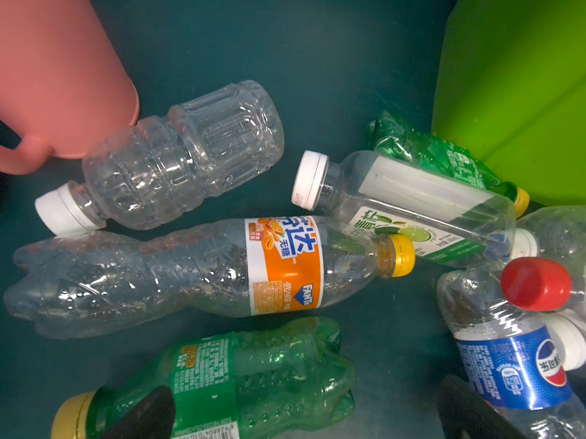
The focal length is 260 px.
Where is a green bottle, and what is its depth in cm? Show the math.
Position in the image: (256, 384)
Edge pixels: (51, 432), (353, 365)
Apparent size = sqrt((353 - 51)**2 + (432 - 365)**2) = 309 px
Physical size ~ 15.8 cm
Distance from the camera = focal length * physical size / apparent size = 260 * 15.8 / 309 = 13.3 cm
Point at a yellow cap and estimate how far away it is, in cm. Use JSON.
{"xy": [70, 422], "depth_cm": 13.2}
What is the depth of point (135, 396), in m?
0.139
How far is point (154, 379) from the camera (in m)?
0.138
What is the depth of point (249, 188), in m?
0.226
